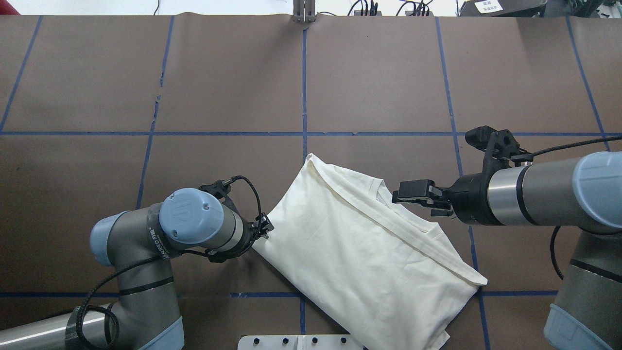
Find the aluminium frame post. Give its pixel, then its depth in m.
(303, 10), 0.990 m
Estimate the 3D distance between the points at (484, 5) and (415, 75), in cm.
39.9
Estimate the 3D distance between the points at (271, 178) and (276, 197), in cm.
5.2
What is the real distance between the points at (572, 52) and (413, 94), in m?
0.511
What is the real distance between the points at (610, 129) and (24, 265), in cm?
148.9
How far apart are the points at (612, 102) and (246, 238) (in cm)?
104.9
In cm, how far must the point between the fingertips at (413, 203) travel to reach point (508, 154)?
18.2
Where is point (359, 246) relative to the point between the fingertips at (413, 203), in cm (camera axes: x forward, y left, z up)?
17.8, 7.2, -11.5
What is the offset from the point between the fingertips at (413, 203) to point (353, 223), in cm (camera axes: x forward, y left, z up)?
19.9, 8.4, -6.4
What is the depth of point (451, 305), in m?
0.732
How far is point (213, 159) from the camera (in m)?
0.867
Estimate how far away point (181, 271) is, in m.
0.770
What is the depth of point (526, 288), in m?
0.766
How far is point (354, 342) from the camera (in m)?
0.709
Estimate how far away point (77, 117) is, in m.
0.904
